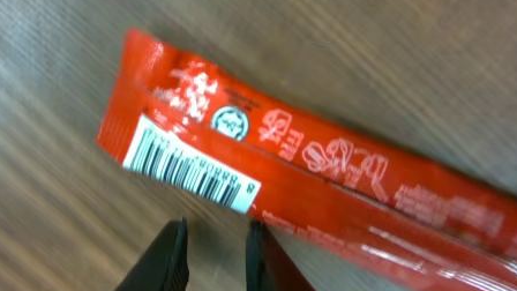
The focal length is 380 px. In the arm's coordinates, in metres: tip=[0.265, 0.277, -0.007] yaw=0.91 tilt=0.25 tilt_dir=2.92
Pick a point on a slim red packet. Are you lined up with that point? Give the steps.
Slim red packet: at (462, 241)
Spot straight below the gripper: (217, 227)
Offset right in the picture ≈ 0.058 m
Offset up in the picture ≈ 0.003 m
Picture right, in the arm's axes = (cos(yaw), sin(yaw)) = (cos(0.91), sin(0.91)) = (0.614, 0.790)
Picture up, in the arm's axes = (-sin(yaw), cos(yaw)) = (-0.790, 0.614)
Move = offset right * picture right + offset up * picture up = 0.058 * (0.614, 0.790) + 0.003 * (-0.790, 0.614) = (0.033, 0.048) m
Target = tip + move = (0.265, 0.277) + (0.033, 0.048) = (0.298, 0.325) m
Length of the move = sqrt(0.033^2 + 0.048^2) = 0.058 m
Lined up (within 0.02 m)? 0.058 >= 0.02, so no
